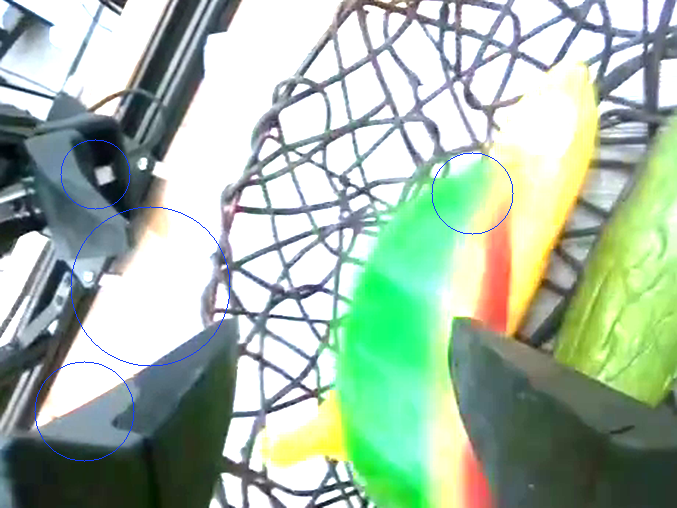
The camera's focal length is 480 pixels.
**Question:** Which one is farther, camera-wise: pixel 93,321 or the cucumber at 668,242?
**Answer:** Pixel 93,321

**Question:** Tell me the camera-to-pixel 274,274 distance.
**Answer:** ~0.310 m

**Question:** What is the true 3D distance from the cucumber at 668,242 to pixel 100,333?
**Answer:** ~0.406 m

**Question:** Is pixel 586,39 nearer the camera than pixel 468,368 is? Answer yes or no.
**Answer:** No

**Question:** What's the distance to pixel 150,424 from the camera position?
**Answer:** ~0.059 m

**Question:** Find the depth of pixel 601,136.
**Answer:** ~0.221 m

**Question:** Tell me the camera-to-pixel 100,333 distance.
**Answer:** ~0.405 m

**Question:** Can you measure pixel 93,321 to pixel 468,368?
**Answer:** ~0.405 m

